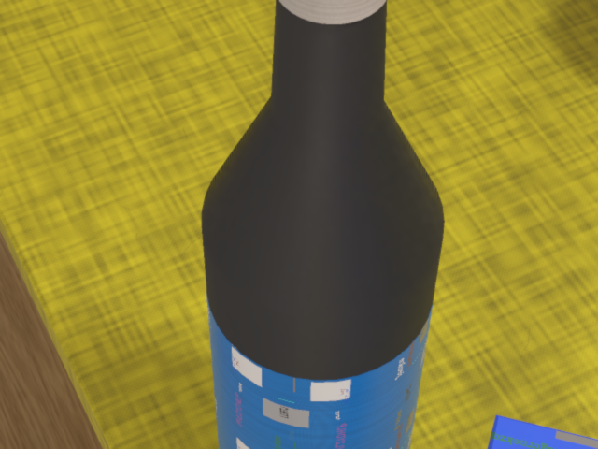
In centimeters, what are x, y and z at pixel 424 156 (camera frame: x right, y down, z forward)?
(6.3, -3.4, 68.1)

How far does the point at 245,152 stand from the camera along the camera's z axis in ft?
1.299

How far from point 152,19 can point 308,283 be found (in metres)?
0.375

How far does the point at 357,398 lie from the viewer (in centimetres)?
44.3

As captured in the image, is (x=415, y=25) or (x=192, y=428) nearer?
(x=192, y=428)

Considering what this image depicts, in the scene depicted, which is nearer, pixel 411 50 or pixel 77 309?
pixel 77 309

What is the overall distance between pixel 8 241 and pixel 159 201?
7.6 cm

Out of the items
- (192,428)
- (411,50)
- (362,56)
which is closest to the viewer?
(362,56)

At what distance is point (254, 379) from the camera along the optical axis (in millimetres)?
442

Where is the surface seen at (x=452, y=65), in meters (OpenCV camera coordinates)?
(0.081, -0.084, 0.719)

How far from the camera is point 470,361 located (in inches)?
24.00

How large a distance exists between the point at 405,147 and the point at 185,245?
0.874 ft

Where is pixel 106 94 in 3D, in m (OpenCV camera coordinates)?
(-0.100, -0.067, 0.704)

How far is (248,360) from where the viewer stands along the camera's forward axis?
1.431 feet

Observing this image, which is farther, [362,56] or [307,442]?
[307,442]

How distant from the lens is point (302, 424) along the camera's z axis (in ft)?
1.489

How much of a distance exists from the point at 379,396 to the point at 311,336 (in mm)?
51

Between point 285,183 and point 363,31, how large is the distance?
0.190ft

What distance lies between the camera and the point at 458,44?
72.8 centimetres

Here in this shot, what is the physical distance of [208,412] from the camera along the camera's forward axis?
59.3 centimetres

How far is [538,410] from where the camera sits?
0.595m

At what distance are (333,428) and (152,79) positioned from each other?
306 millimetres

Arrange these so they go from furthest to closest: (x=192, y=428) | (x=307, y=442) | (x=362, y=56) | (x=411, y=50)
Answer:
(x=411, y=50)
(x=192, y=428)
(x=307, y=442)
(x=362, y=56)
